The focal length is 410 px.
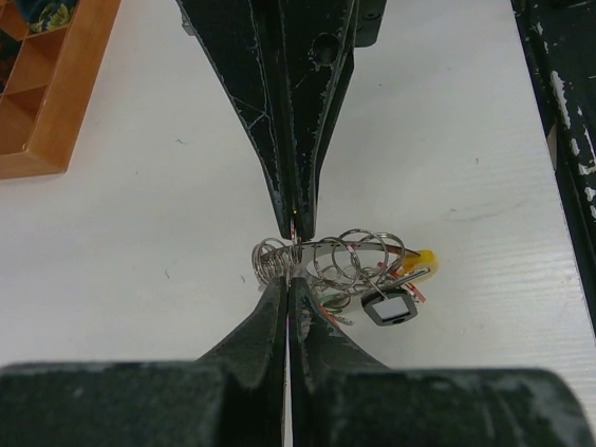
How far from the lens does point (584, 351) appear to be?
228 millimetres

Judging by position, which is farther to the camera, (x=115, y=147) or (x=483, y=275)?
(x=115, y=147)

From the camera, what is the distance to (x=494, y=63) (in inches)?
12.23

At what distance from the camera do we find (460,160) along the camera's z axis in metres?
0.29

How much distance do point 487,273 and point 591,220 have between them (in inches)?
2.67

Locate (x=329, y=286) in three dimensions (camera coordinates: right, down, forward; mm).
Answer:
(13, 26, 170)

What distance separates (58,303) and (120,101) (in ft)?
0.77

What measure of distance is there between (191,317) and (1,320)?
24.3cm

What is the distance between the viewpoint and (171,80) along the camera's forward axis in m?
0.45

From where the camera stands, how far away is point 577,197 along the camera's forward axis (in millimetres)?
257

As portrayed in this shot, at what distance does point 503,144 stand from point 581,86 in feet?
0.20

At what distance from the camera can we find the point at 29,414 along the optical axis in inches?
1.20

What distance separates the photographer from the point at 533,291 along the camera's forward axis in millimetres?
248

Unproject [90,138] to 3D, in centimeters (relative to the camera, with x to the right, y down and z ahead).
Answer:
(-23.9, -9.7, 47.2)

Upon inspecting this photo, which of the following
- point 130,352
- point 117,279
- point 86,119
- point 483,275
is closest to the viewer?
point 483,275

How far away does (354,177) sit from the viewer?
32.2cm

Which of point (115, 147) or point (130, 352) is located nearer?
point (130, 352)

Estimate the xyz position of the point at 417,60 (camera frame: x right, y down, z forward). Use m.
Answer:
(0.097, -0.132, 0.338)

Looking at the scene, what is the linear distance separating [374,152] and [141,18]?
381mm

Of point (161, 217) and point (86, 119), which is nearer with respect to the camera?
point (161, 217)

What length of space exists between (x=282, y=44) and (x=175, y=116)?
34.4 centimetres

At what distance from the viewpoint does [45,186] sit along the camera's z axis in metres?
0.47

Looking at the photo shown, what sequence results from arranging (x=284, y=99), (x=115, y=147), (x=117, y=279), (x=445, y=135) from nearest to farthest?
(x=284, y=99), (x=445, y=135), (x=117, y=279), (x=115, y=147)
